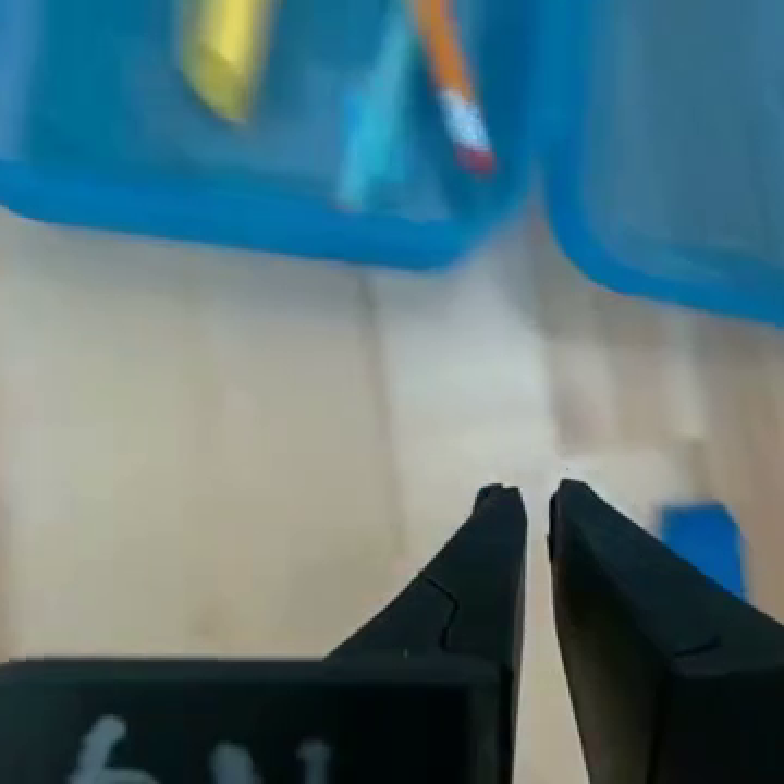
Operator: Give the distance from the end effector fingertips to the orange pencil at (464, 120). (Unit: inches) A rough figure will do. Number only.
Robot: 5
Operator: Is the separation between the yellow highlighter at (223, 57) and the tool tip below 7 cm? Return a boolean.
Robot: False
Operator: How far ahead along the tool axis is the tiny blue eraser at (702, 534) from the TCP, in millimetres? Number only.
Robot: 71
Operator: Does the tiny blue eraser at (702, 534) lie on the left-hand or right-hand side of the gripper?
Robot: right
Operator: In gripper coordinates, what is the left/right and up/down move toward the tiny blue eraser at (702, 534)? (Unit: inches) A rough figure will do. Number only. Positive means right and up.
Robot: 2, -2
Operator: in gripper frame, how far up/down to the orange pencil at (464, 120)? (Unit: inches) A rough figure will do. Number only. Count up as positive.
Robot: 2
